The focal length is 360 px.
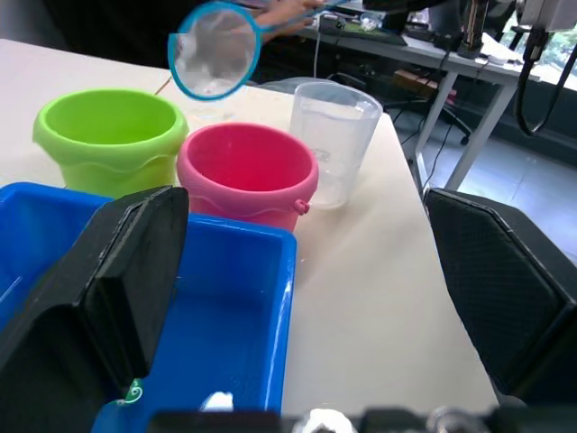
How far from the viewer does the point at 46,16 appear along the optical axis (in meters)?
0.871

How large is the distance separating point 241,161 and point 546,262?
29.3 centimetres

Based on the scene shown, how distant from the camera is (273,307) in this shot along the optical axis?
0.197m

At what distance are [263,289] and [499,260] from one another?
0.196m

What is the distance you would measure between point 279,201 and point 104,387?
0.626 feet

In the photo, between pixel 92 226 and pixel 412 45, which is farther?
pixel 412 45

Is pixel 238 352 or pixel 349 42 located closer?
pixel 238 352

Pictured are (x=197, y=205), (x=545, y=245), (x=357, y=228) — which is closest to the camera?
(x=545, y=245)

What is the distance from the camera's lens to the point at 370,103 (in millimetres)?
385

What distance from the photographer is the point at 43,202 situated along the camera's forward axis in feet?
0.743

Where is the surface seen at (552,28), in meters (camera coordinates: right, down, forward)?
(0.212, -0.148, 0.278)

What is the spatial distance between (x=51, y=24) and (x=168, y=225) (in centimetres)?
109.9

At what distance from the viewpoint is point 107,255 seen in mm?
60

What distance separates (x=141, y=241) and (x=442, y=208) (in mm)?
71

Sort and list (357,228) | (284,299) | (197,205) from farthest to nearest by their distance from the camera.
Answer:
(357,228)
(197,205)
(284,299)

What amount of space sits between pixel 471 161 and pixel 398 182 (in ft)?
3.234

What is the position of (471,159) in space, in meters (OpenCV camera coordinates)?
(0.676, -0.204, 1.283)

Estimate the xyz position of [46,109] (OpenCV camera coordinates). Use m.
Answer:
(-0.188, -0.083, 0.275)

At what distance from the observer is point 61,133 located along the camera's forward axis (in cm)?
29.3

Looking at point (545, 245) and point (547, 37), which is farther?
point (547, 37)

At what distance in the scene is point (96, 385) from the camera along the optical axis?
0.064m

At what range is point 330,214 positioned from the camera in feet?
1.288

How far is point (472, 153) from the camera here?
1.264 meters
